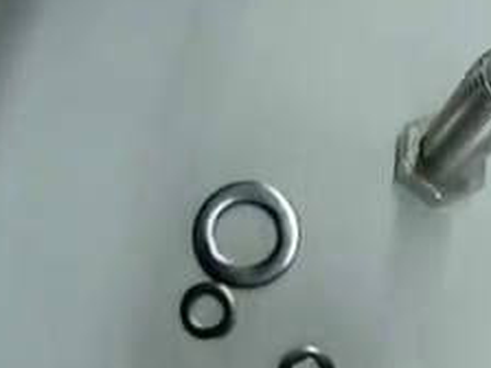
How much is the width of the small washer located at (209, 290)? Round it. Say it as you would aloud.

Two centimetres

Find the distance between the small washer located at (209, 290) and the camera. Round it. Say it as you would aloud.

Fifteen centimetres

